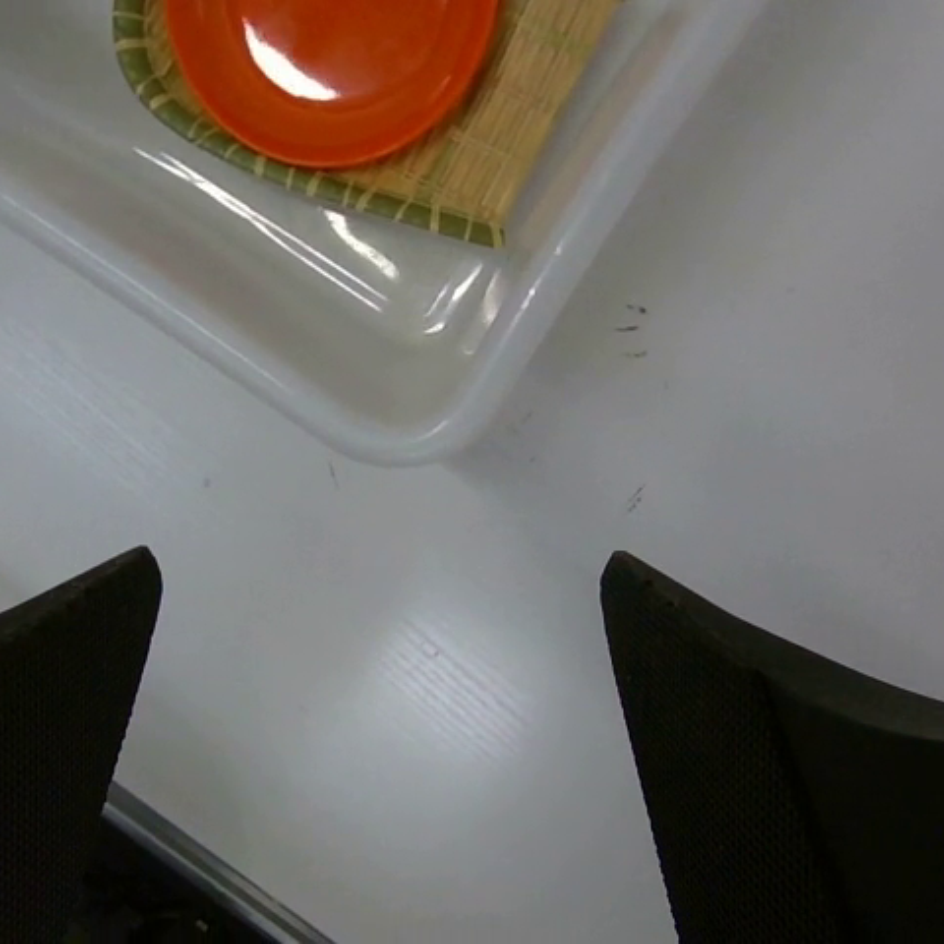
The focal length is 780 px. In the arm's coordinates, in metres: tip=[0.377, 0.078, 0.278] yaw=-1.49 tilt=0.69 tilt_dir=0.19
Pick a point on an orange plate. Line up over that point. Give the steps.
Orange plate: at (323, 83)
Where the gripper would land: (429, 448)
Offset right in the image: about -0.055 m
Offset up in the image: about 0.152 m
Image right, in the arm's axes = (cos(yaw), sin(yaw)) = (cos(-1.49), sin(-1.49)) = (0.081, -0.997)
Image up, in the arm's axes = (-sin(yaw), cos(yaw)) = (0.997, 0.081)
Move = offset right * image right + offset up * image up = -0.055 * (0.081, -0.997) + 0.152 * (0.997, 0.081) = (0.147, 0.067) m
Target = tip + move = (0.377, 0.078) + (0.147, 0.067) = (0.524, 0.145) m
Length of the move = sqrt(0.147^2 + 0.067^2) = 0.162 m
Lined up to begin with (within 0.02 m)? 0.162 >= 0.02, so no
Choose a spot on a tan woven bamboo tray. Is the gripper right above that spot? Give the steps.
Tan woven bamboo tray: at (455, 185)
Where the gripper would land: (429, 448)
Offset right in the image: about 0.005 m
Offset up in the image: about 0.106 m
Image right, in the arm's axes = (cos(yaw), sin(yaw)) = (cos(-1.49), sin(-1.49)) = (0.081, -0.997)
Image up, in the arm's axes = (-sin(yaw), cos(yaw)) = (0.997, 0.081)
Move = offset right * image right + offset up * image up = 0.005 * (0.081, -0.997) + 0.106 * (0.997, 0.081) = (0.106, 0.004) m
Target = tip + move = (0.377, 0.078) + (0.106, 0.004) = (0.483, 0.082) m
Length of the move = sqrt(0.106^2 + 0.004^2) = 0.106 m
Lined up (within 0.02 m)? 0.106 >= 0.02, so no
